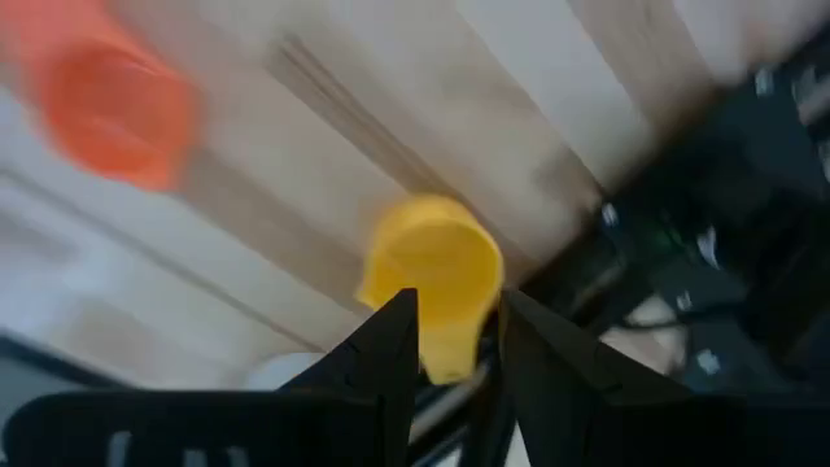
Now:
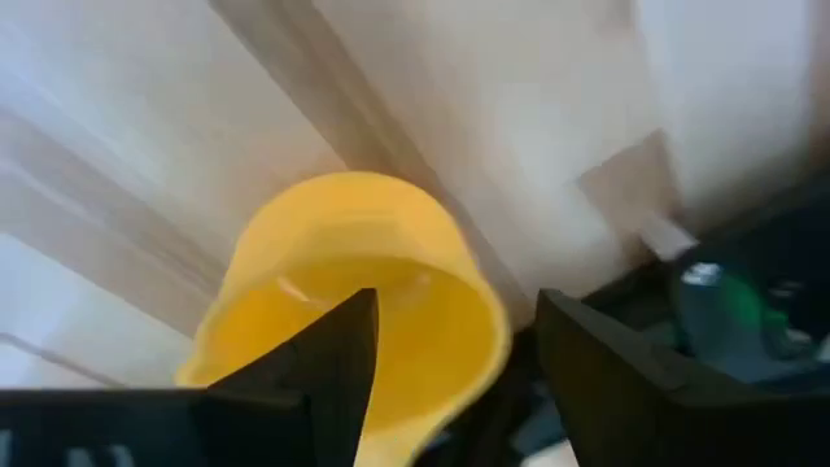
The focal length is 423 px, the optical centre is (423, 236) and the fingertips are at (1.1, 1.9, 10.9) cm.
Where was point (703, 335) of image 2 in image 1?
[642, 260]
